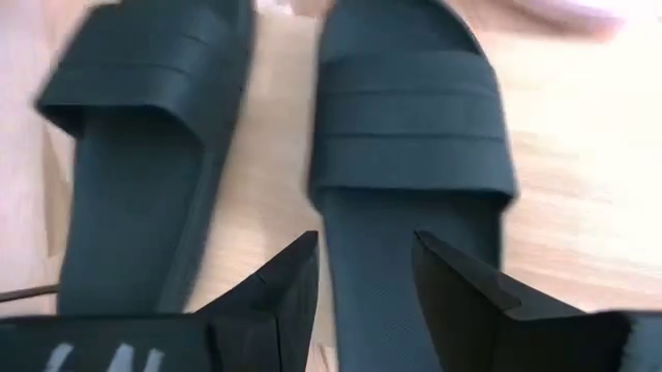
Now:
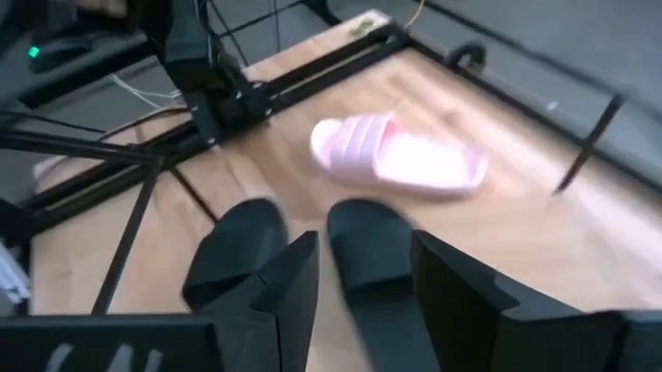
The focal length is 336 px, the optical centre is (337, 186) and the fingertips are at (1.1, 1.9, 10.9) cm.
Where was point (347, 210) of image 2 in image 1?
[364, 9]
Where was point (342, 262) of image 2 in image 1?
[323, 125]
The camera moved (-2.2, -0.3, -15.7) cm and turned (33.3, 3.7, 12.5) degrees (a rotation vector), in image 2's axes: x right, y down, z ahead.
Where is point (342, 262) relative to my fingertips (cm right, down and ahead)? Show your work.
Match in image 1: (323, 125)
Lens distortion: small
With the camera's turn undone = (323, 125) rotated by (-33.3, -3.7, -12.5) degrees = (308, 335)
Shift in y = 335 - 262 = 73 px
Pixels from centre = 335 - 186 = 149 px
Depth = (focal length · move down - pixels from centre · move ahead) / shift = (336 · (-0.3) - 149 · (-15.7)) / 73 = (-100.8 - (-2339.3)) / 73 = 2238.5 / 73 = 30.7 cm
Right of the camera = (x - centre x) · depth / focal length = (342 - 337) · 30.7 / 336 = 0.5 cm
Down from the camera = (y - centre y) · depth / focal length = (262 - 186) · 30.7 / 336 = 6.9 cm
From the fingertips = (right, down, depth) - fingertips = (0.5, 6.9, 30.7) - (1.1, 1.9, 10.9) = (-0.6, 5.0, 19.8) cm
Between the fingers? no
